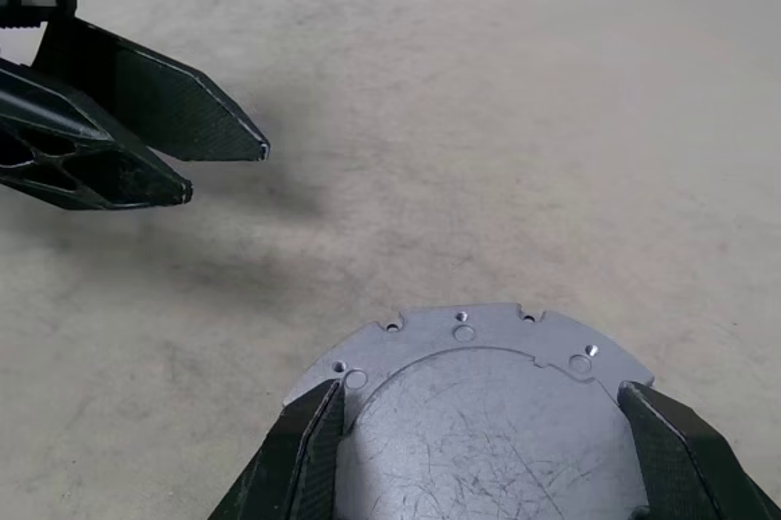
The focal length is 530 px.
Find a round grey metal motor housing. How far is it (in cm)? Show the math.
Location: (491, 493)
Endpoints: (337, 490), (639, 470)
Span in the image = √((639 - 337)² + (490 - 470)²) = 303 px
True span ≈ 5.2 cm
Depth = focal length · true span / span in the image = 530 · 5.2 / 303 = 9.1 cm
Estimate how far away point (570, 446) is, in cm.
9.4
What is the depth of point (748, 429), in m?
0.128
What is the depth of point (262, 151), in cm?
15.1
